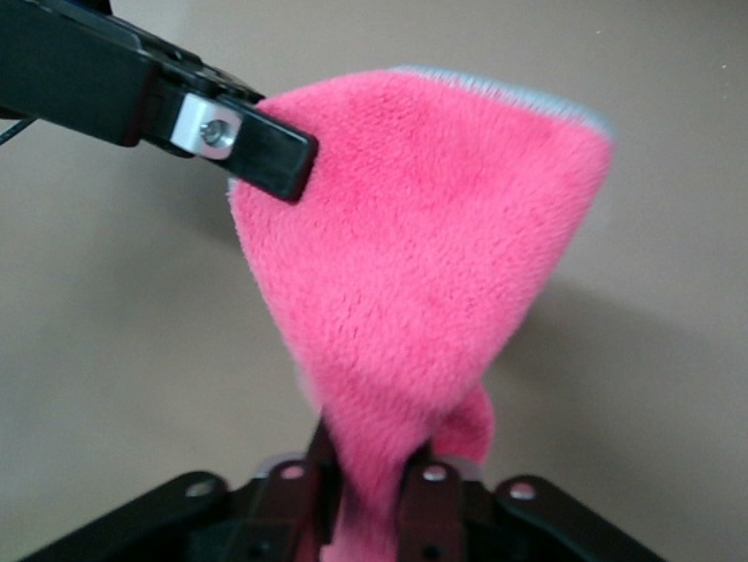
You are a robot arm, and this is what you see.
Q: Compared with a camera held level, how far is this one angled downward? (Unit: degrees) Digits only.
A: 72
